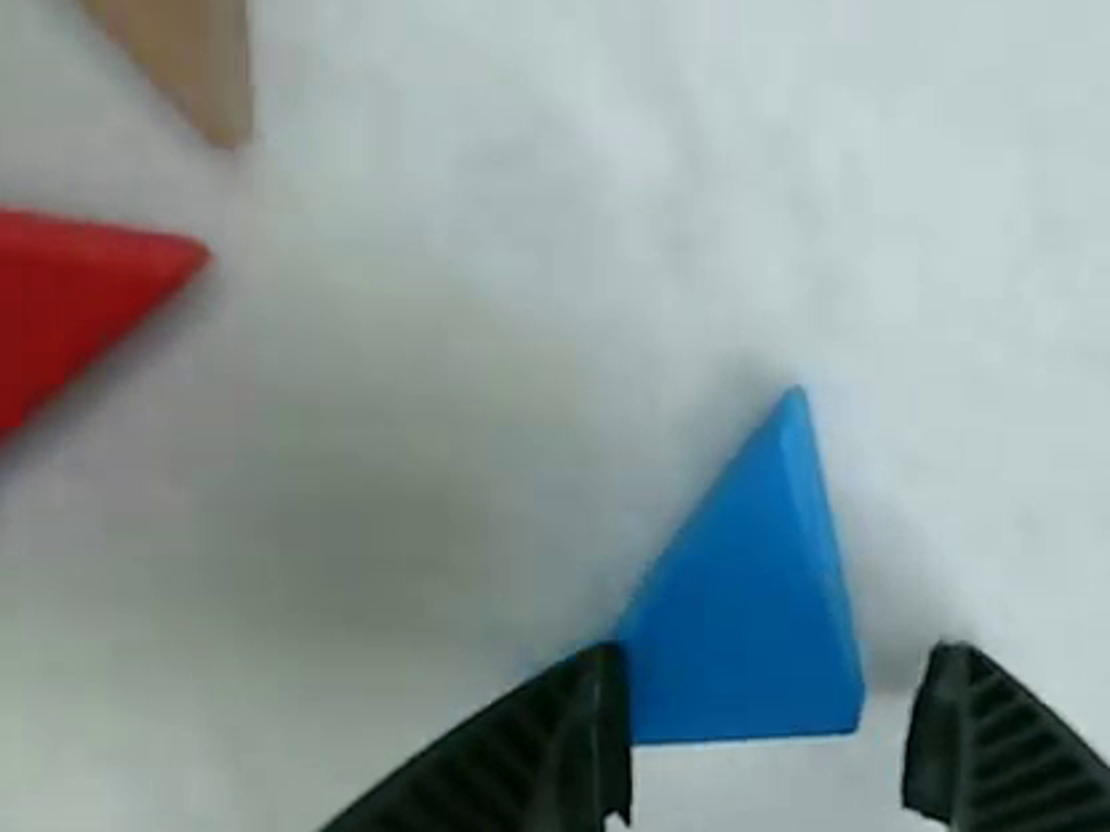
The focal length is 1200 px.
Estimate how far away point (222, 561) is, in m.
0.118
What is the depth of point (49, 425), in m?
0.112
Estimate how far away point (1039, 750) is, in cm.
10.5
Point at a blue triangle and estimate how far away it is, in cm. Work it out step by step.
Location: (745, 606)
Edge pixels: (639, 587), (843, 558)
Apparent size = √((843 − 639)² + (587 − 558)²) = 206 px
True size ≈ 2.0 cm
Distance = focal length × true size ÷ apparent size = 1200 × 2.0 ÷ 206 = 11.7 cm
